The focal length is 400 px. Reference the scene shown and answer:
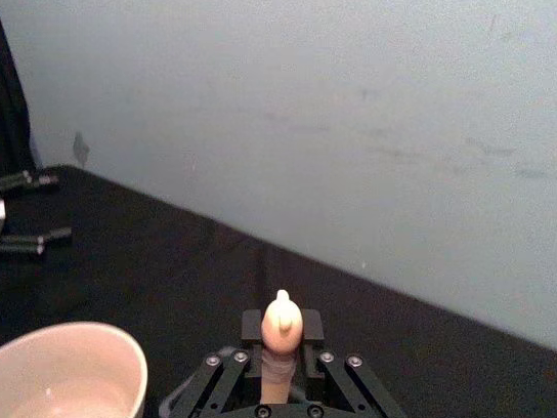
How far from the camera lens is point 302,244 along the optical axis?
1.786 ft

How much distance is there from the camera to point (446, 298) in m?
0.452

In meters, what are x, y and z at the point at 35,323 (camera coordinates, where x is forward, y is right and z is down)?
(0.416, -0.256, 0.121)

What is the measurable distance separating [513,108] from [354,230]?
0.210 metres

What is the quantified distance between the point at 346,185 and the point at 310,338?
340 millimetres

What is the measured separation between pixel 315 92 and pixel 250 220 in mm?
217

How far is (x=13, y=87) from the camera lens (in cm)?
84.2

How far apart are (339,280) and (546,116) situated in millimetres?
265

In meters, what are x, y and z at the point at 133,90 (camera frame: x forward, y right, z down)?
(0.631, -0.233, -0.190)

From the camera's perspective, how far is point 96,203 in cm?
67.7

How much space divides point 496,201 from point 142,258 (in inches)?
16.36

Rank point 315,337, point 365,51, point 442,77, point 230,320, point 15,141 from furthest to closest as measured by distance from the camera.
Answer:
1. point 15,141
2. point 230,320
3. point 365,51
4. point 442,77
5. point 315,337

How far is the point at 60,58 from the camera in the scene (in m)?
0.719

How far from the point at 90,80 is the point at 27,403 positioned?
559 mm

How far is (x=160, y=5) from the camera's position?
53.1 cm

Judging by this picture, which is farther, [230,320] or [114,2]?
[114,2]

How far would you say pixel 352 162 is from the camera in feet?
1.492

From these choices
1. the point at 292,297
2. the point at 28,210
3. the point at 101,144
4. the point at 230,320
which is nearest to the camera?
the point at 230,320

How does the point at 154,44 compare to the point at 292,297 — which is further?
the point at 154,44

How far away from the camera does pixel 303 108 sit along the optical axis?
18.30 inches

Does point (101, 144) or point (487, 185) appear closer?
point (487, 185)

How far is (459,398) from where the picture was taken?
1.143 ft

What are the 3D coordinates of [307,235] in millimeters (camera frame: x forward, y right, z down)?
(533, 38, 34)
